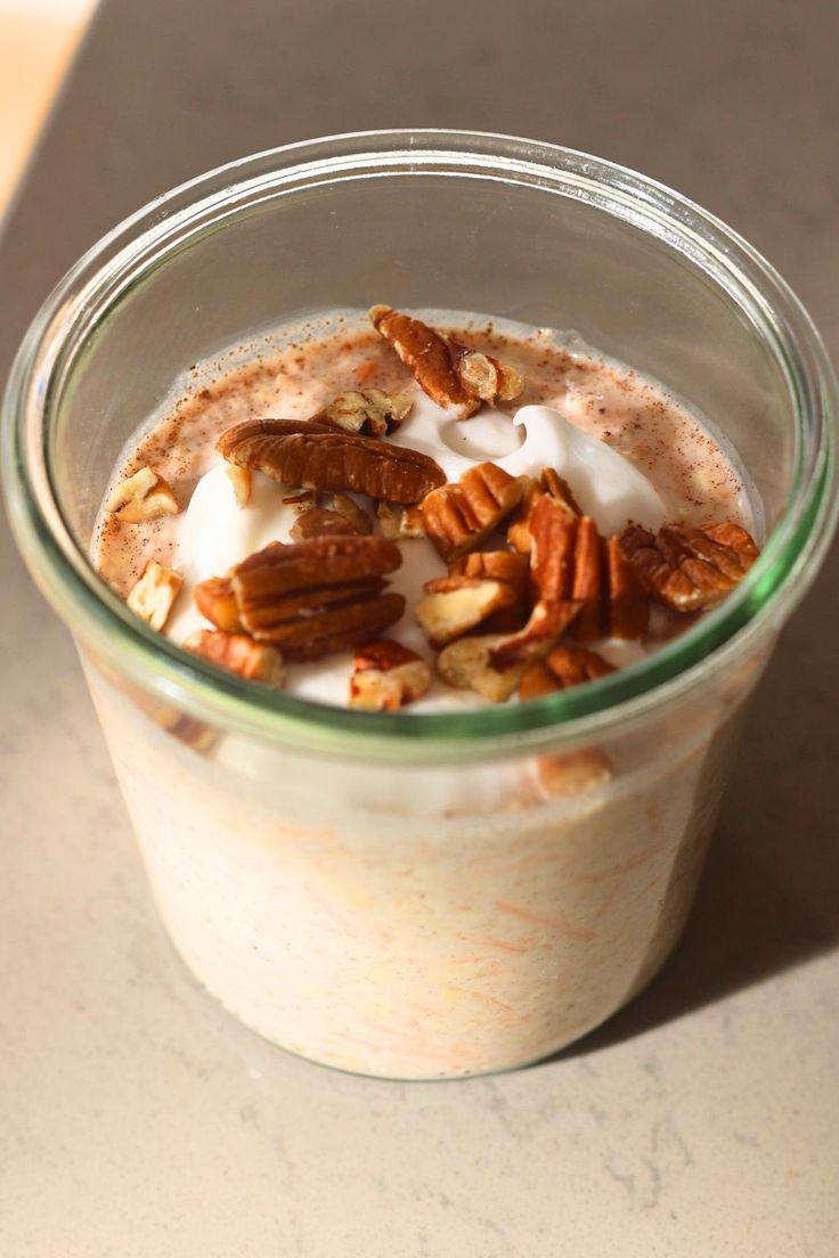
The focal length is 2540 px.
Report the depth value at the dessert parfait.
0.297 meters

between the spot at pixel (816,843) and the chopped pecan located at (330,459) which is further from camera
The spot at pixel (816,843)

What's the z-distance of the spot at pixel (782,899) from the camera?
0.365 meters

What is the depth value of the whipped cream?
0.323 meters

Estimate the true distance between the dessert parfait located at (424,613) and the chopped pecan located at (330,459).
0.027 meters

Could you estimate how far the spot at pixel (640,768) is from the camera?
0.288 meters

What is the distance between the camera and the spot at pixel (692,667)?
0.278 meters

Compute the norm of the vector from the spot at pixel (640,768) to the whipped cream located at (457,455).
0.056 meters

